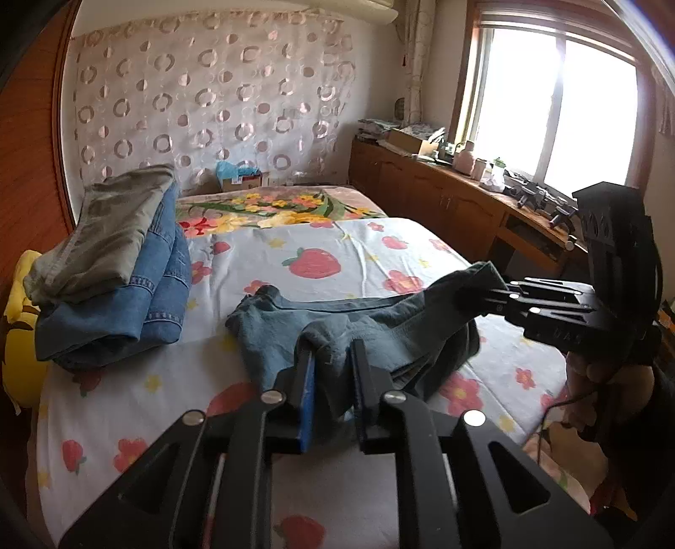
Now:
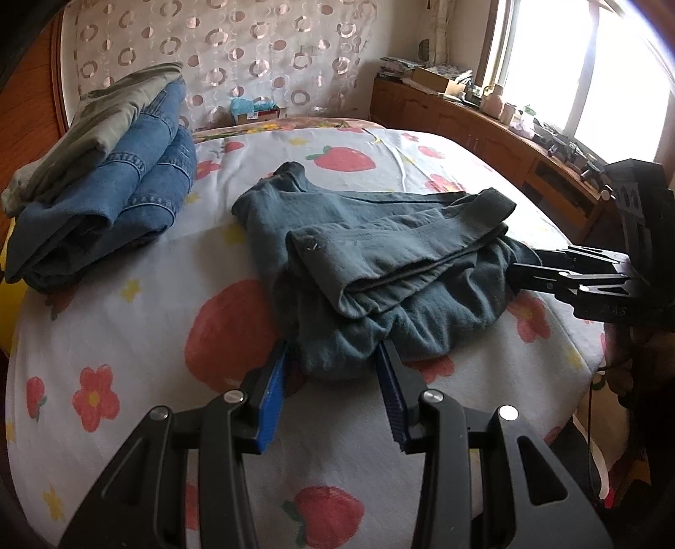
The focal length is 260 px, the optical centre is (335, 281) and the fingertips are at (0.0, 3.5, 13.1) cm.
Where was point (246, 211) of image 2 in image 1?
[237, 329]
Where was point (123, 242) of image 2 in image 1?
[145, 348]
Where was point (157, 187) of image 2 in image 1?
[165, 303]
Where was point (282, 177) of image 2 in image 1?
[262, 299]
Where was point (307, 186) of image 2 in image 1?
[282, 302]
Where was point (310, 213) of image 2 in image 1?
[284, 332]
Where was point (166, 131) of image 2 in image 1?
[166, 249]
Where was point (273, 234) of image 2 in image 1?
[257, 352]
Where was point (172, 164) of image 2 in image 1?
[173, 276]
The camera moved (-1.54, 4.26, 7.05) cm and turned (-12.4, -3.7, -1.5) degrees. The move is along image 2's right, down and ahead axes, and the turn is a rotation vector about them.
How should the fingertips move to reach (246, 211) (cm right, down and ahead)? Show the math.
Same point in image 1: (237, 329)
Lens distortion: too large to triangulate
Depth ~ 18.0 cm
Right of the camera ~ -6.6 cm
Down from the camera ~ -5.2 cm
From the fingertips = (right, down, depth) - fingertips = (-6.6, -5.2, 18.0) - (0.0, 3.5, 13.1) = (-6.6, -8.7, 4.9) cm
Is that point where the fingertips would close? no
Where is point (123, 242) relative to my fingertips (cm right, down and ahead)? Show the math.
Same point in image 1: (145, 348)
Lens distortion: large, but it has little effect on this depth
Without the rotation = (145, 348) rotated by (12.4, 3.7, 1.5) degrees = (174, 284)
Shift in x = 174 - 123 = 51 px
Pixels from centre = 174 - 335 = -161 px
Depth = (focal length * move right - pixels from centre * move ahead) / shift = (260 * (-1.54) - (-161) * 7.05) / 51 = (-400.4 - (-1135.05)) / 51 = 734.65 / 51 = 14.4 cm
Right of the camera ~ -15.8 cm
Down from the camera ~ -2.9 cm
From the fingertips = (right, down, depth) - fingertips = (-15.8, -2.9, 14.4) - (0.0, 3.5, 13.1) = (-15.8, -6.4, 1.3) cm
Is that point where the fingertips would close? no
